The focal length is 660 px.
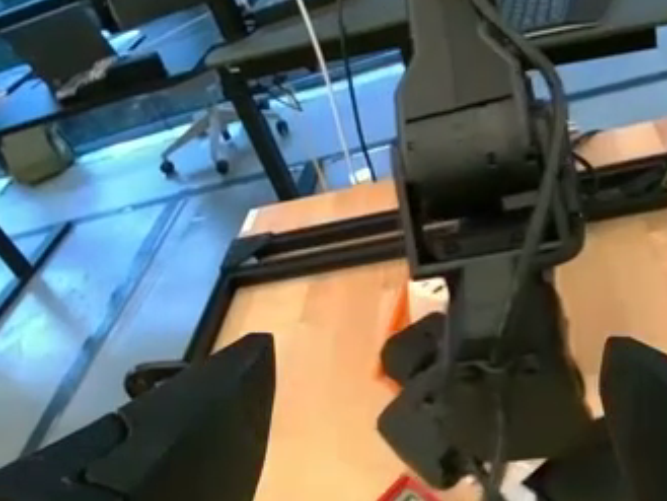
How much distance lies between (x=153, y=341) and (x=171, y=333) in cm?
7.3

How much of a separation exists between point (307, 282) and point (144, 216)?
2.606m

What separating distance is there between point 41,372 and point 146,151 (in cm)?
176.2

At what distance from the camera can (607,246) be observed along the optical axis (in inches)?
25.56

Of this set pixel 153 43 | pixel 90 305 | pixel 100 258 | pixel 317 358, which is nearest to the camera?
pixel 317 358

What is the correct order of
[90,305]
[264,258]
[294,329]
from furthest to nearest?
[90,305] > [264,258] > [294,329]

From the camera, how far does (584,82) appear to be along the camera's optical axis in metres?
2.789

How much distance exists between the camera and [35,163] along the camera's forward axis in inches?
163.27

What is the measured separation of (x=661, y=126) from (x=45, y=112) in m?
1.890

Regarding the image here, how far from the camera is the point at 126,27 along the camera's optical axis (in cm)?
319.1

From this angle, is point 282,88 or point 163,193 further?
point 163,193

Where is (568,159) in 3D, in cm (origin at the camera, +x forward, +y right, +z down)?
(30.6, 11.2, -4.4)

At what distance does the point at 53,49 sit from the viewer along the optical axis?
2.222m

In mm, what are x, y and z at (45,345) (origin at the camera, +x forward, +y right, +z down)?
(2620, -1116, 371)

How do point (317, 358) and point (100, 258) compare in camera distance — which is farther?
point (100, 258)

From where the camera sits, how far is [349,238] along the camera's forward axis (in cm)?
81.5

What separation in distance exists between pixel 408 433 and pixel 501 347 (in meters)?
0.107

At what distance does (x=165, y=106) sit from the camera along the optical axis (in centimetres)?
389.8

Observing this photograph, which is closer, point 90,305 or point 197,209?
point 90,305

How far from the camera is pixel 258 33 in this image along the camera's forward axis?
1177 millimetres

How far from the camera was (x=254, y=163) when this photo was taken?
3.228 m

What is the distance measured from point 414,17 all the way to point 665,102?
98.66 inches

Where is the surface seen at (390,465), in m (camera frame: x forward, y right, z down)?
(0.542, 0.048, 0.178)
